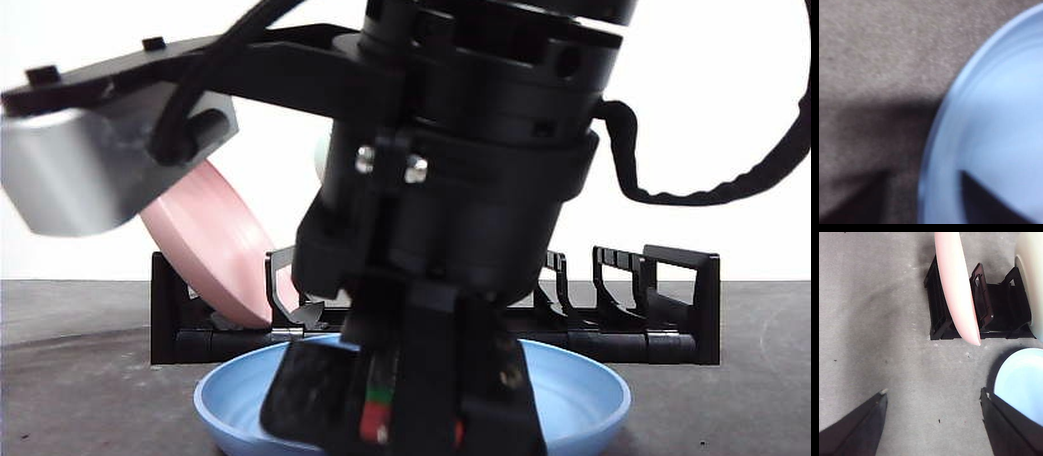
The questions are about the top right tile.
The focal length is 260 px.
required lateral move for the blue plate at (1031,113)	right
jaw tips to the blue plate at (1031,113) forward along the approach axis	1.8 in
